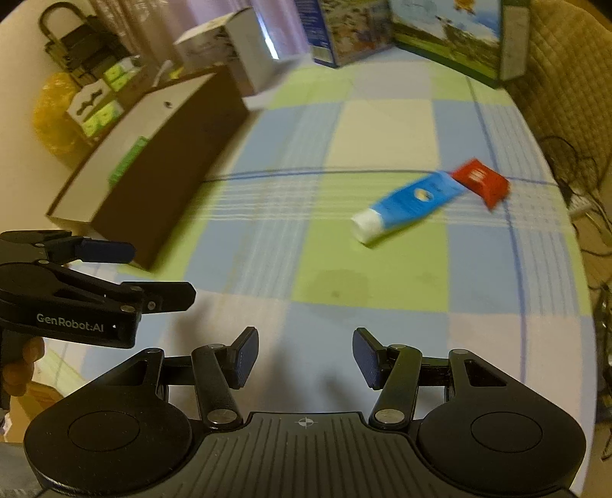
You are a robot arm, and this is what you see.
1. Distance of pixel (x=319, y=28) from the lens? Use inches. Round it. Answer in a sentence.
Measured from the camera, pixel (x=319, y=28) is 16 inches away.
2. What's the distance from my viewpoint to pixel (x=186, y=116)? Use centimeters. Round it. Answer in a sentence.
Looking through the camera, pixel (x=186, y=116) is about 34 centimeters away.
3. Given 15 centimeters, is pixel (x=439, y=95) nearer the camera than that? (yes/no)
no
